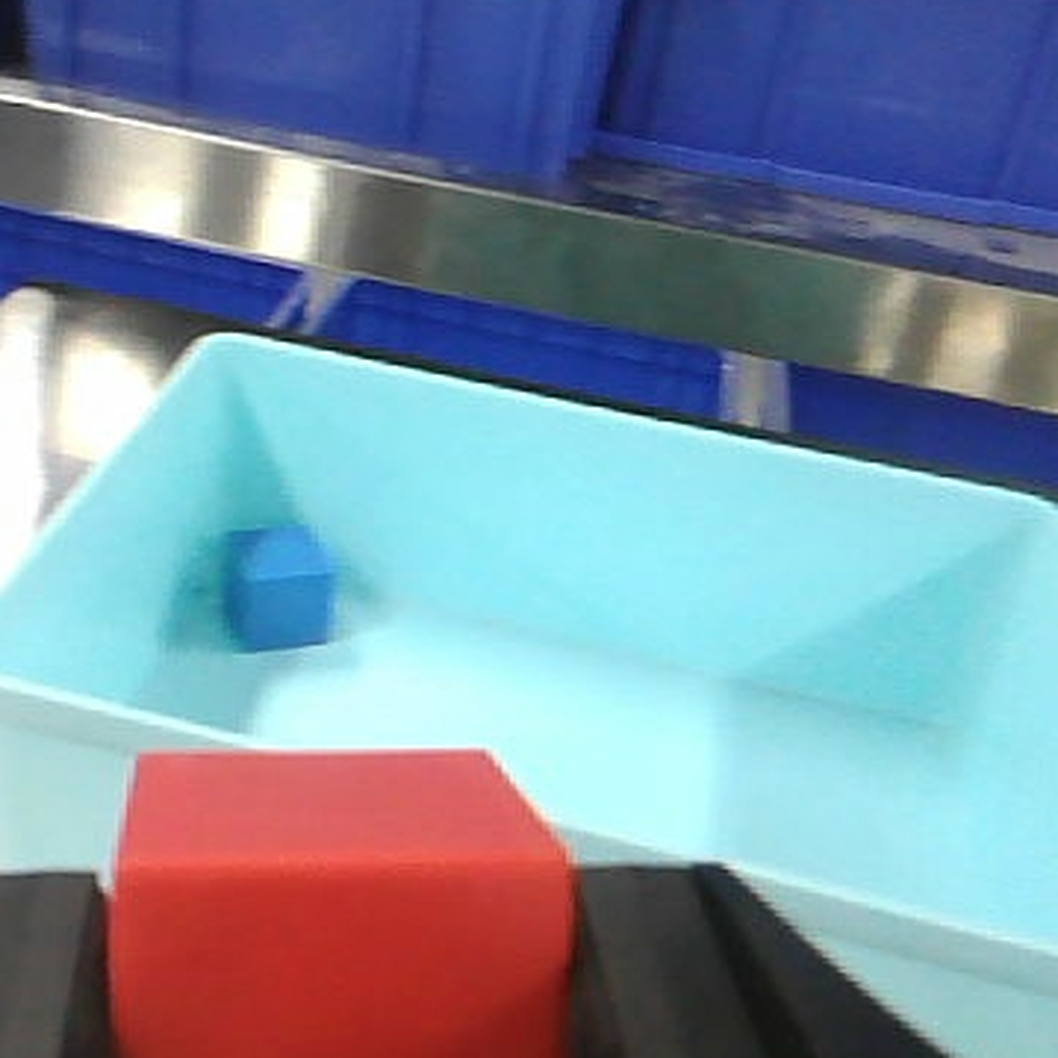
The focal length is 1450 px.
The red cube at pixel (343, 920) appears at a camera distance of 10.5 cm.
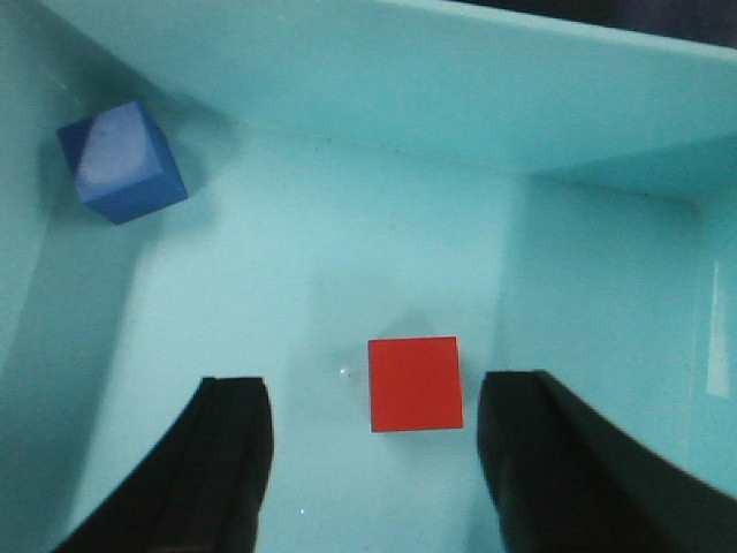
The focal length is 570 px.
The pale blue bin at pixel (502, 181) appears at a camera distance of 27.2 cm.
